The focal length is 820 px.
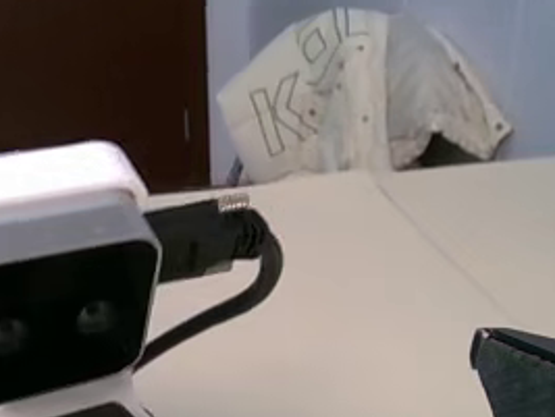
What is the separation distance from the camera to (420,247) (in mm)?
652

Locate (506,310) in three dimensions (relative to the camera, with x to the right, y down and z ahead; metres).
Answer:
(0.150, 0.069, 0.568)

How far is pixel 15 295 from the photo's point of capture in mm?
146

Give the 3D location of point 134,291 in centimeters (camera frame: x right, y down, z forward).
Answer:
(-2.8, 1.7, 16.2)

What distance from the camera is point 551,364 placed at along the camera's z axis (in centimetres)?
9.1

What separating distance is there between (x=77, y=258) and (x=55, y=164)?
21mm

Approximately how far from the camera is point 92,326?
0.535ft

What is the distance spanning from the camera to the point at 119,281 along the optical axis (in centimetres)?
15.8

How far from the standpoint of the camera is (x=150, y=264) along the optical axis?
0.16 meters

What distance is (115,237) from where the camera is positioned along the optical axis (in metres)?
0.15

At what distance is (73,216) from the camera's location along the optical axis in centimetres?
15.3

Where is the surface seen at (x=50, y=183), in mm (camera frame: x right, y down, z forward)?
(-43, -5, 154)

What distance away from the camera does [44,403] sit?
0.17m
